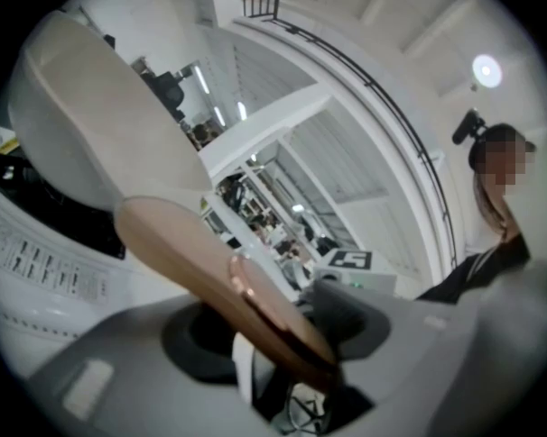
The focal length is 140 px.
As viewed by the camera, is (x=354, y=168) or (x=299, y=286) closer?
(x=299, y=286)

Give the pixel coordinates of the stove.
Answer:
(24, 248)

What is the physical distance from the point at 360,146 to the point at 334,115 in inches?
18.61

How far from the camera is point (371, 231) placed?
263.2 cm

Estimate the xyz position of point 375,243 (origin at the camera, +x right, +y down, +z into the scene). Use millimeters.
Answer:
(2454, 618, 2757)

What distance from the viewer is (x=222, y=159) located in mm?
1000

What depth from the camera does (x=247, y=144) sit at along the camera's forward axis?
1043 mm

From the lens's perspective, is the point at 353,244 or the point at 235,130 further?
the point at 353,244

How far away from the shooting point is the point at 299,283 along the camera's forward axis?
50.19 inches

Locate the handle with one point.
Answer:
[213,273]

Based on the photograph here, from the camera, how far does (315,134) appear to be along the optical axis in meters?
2.13

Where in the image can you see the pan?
(78,121)

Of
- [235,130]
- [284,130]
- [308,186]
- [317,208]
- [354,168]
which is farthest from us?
[354,168]

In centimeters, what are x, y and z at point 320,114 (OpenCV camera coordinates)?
(70.7, -157.7, 168.3)

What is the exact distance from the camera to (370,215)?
2342mm

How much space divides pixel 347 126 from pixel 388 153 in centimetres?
54.5

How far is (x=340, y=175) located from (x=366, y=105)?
1400 mm

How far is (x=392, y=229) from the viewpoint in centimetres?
196.6

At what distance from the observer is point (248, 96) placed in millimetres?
2773

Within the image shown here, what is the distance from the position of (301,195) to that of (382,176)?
1.03 m
